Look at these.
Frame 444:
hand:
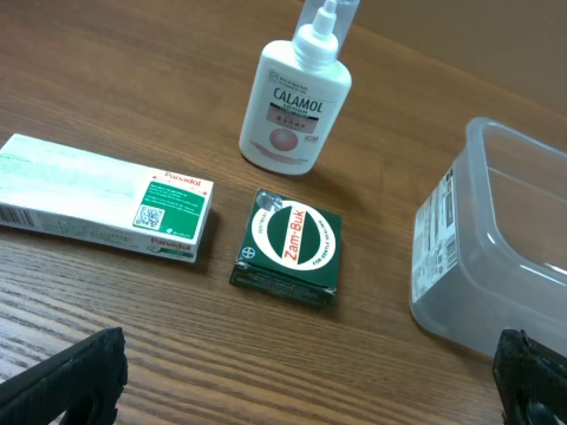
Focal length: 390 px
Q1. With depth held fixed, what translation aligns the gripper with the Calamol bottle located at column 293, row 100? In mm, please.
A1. Adjust 12 millimeters to the left and 27 millimeters up.

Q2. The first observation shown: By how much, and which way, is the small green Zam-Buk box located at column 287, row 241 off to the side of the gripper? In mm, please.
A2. That's 15 millimeters to the left.

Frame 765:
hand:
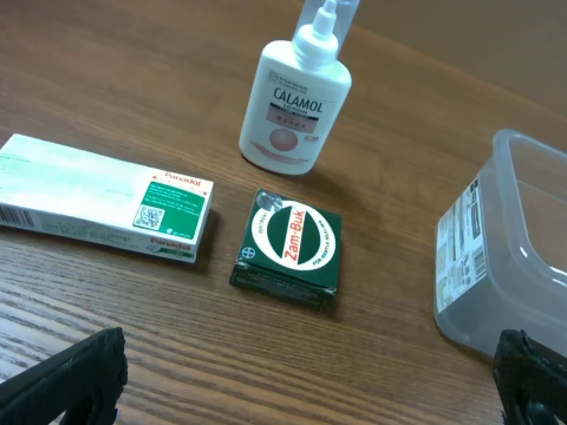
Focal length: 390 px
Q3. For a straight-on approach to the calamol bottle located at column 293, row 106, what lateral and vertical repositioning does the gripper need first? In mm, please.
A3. Jog 12 millimeters to the left and 23 millimeters up.

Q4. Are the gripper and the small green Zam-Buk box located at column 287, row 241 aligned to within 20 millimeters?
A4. no

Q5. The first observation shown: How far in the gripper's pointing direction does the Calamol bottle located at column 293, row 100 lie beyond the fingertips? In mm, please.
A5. Around 190 millimeters forward.

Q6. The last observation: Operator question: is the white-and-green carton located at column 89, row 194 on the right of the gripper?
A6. no

